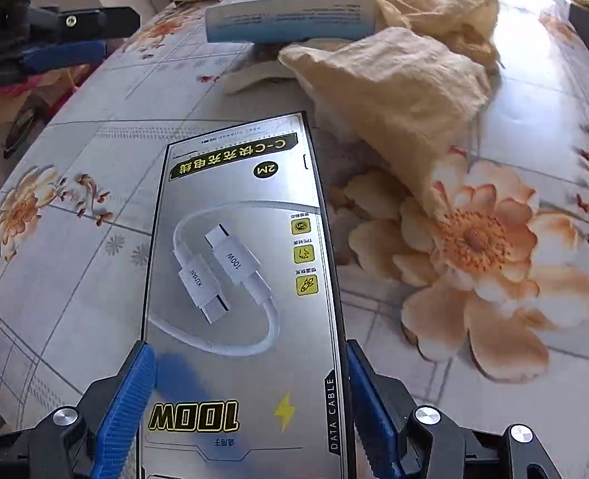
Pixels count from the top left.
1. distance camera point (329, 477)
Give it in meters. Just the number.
0.076
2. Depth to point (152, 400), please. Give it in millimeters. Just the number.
102
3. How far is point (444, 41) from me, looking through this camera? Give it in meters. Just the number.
0.182
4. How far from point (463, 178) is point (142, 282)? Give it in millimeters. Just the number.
173
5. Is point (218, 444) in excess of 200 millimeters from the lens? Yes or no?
no
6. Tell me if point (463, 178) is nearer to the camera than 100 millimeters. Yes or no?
no
